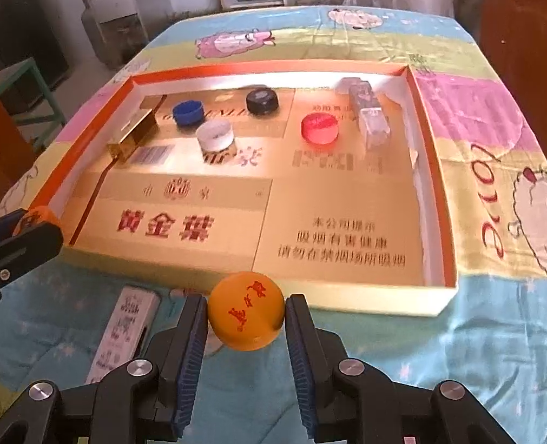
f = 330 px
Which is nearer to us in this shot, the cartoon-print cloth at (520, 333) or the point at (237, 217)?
The cartoon-print cloth at (520, 333) is in front.
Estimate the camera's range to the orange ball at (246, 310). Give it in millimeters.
Looks like 117 millimeters.
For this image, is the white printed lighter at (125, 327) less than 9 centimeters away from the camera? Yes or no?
no
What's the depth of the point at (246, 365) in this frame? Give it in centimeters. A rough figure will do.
16 centimeters.
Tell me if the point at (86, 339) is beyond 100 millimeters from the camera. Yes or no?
yes
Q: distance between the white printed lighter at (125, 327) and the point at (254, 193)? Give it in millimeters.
123 millimeters or so.
